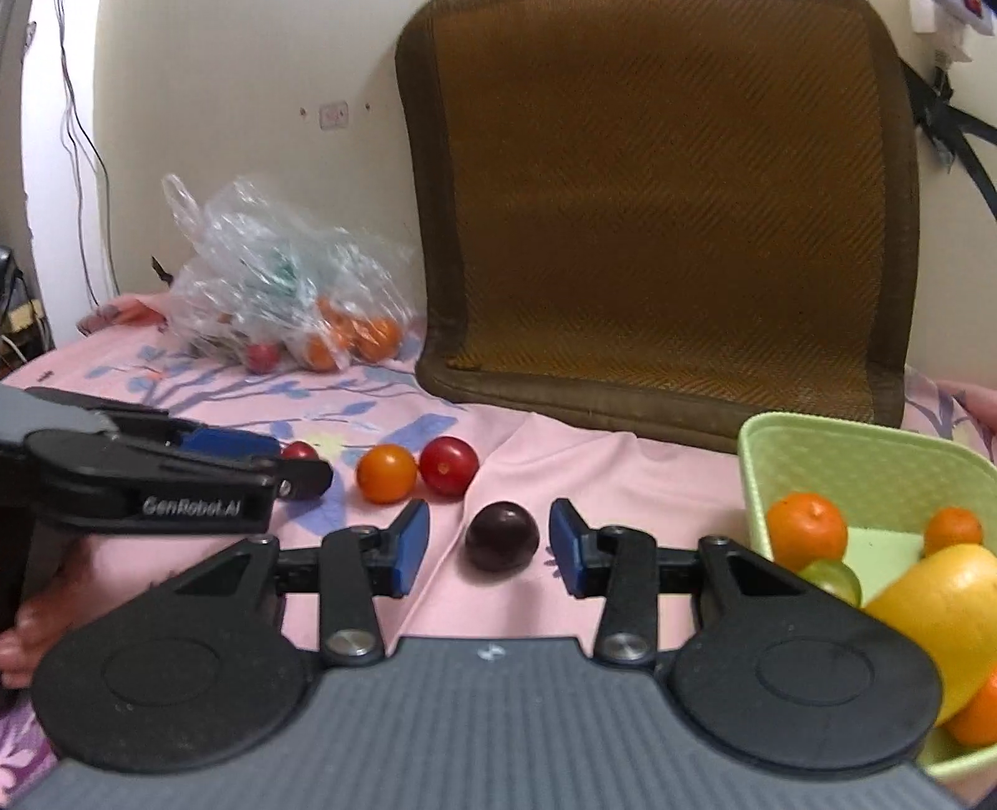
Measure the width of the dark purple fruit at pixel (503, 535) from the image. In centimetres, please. roughly 2.9 centimetres
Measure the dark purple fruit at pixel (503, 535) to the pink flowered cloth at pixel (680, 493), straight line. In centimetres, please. roughly 10.4 centimetres
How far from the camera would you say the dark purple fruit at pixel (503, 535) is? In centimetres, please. roughly 17.2 centimetres
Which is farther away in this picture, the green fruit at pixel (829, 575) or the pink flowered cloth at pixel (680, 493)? the pink flowered cloth
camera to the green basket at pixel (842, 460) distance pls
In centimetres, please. roughly 17.8 centimetres
